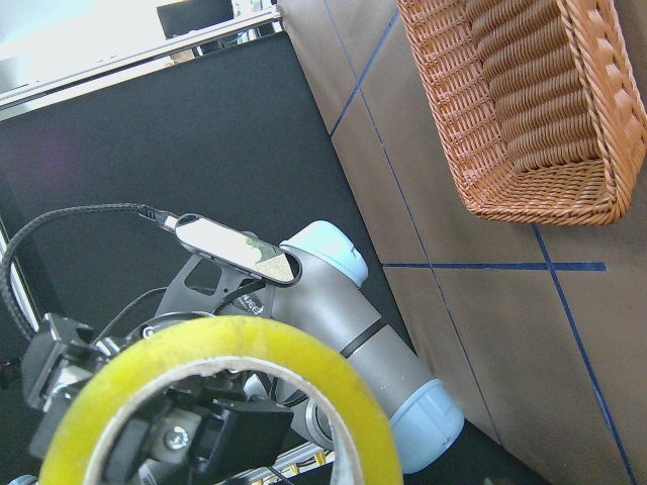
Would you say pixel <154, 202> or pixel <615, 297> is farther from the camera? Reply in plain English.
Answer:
That's pixel <154, 202>.
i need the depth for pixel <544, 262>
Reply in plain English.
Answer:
The depth is 571 mm.
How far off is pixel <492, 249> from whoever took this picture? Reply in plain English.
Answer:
681 mm, roughly.
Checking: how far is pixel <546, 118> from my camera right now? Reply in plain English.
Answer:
456 mm from the camera.
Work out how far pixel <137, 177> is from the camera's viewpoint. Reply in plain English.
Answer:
Estimated at 1312 mm.
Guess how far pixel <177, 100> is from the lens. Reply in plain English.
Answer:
It's 1325 mm away.
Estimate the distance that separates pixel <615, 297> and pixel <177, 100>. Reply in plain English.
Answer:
Somewhere around 1200 mm.
